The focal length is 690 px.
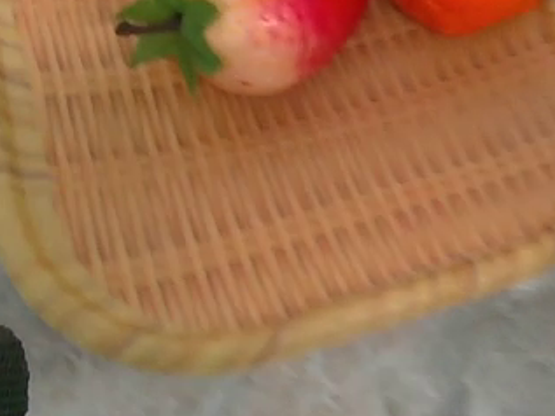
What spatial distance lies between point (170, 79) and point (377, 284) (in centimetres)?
9.3

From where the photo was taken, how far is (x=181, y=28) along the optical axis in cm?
19.7

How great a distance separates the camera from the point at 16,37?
0.699ft

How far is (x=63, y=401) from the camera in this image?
0.660ft

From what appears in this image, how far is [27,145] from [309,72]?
8.5 cm

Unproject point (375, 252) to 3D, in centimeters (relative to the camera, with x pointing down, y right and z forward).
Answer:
(1.3, 2.9, 20.5)

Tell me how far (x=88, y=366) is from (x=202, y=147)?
71mm

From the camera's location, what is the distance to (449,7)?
20.9 centimetres

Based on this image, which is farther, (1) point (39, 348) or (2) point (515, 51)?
(2) point (515, 51)

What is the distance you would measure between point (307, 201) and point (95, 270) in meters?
0.064

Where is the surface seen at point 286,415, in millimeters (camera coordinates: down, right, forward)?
(59, 3, 207)

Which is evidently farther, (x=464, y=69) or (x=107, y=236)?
(x=464, y=69)

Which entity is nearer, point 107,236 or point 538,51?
point 107,236

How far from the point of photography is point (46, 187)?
0.655 ft

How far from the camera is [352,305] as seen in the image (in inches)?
7.61

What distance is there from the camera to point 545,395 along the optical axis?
216mm

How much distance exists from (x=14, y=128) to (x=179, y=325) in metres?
0.075

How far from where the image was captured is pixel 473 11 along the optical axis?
210 millimetres

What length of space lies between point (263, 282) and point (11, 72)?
9.8cm

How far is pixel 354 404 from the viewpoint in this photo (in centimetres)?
21.0

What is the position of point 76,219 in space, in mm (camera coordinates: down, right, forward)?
(3, -56, 199)
